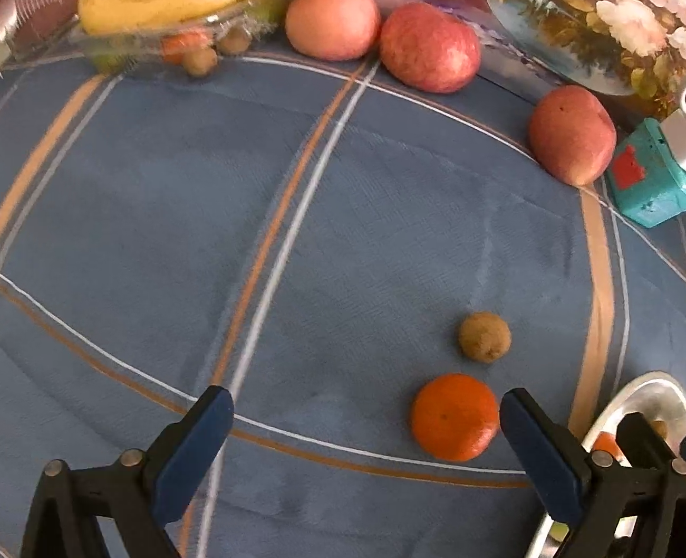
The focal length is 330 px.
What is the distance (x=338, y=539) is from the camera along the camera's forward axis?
0.377 ft

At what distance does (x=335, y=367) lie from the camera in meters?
0.14

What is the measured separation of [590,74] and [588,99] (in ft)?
0.25

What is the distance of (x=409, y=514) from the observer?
0.402ft

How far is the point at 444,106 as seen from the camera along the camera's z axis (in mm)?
203

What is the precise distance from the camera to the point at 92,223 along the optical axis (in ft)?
0.47

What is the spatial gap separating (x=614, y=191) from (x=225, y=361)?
0.34 meters

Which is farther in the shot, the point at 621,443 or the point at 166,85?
the point at 166,85

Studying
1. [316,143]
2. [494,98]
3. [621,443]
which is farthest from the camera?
[494,98]

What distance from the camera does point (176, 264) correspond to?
0.471 ft

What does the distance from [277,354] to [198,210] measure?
0.08 m

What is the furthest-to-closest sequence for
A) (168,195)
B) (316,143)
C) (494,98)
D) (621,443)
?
1. (494,98)
2. (316,143)
3. (168,195)
4. (621,443)

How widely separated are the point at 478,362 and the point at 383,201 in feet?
0.32

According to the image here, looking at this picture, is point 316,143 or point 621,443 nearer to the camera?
point 621,443

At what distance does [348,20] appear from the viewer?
0.17m

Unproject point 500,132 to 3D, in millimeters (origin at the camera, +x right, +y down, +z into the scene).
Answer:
(116, -112, 206)

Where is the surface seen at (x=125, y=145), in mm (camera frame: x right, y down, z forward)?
(-139, -85, 159)

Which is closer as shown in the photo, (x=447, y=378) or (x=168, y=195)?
(x=447, y=378)

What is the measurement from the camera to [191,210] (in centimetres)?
15.3

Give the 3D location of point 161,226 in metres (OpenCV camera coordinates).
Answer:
(-0.094, -0.028, 0.148)

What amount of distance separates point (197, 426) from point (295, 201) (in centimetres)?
11.7

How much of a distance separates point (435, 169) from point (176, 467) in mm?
189

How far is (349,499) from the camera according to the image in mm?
122
